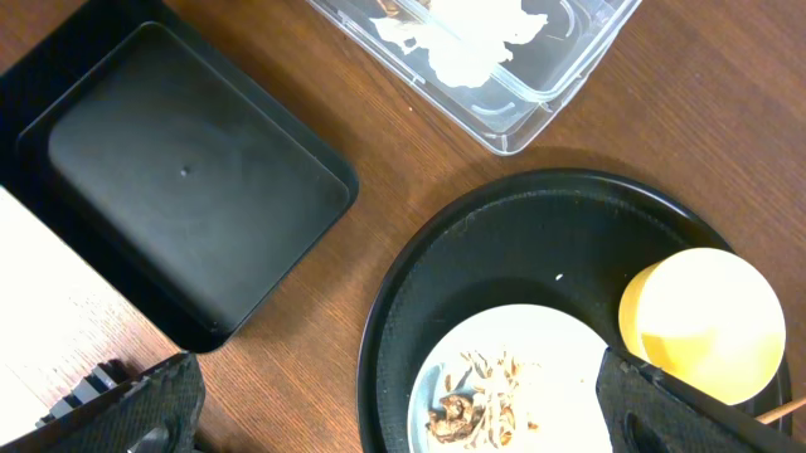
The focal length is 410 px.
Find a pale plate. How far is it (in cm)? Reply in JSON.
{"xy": [547, 337], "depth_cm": 34.6}
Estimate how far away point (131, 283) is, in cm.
32.6
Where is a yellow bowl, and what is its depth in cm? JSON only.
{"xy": [700, 315], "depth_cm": 35.2}
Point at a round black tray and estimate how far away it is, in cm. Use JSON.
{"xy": [547, 238], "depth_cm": 36.5}
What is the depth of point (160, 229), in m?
0.343
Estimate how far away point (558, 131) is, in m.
0.383
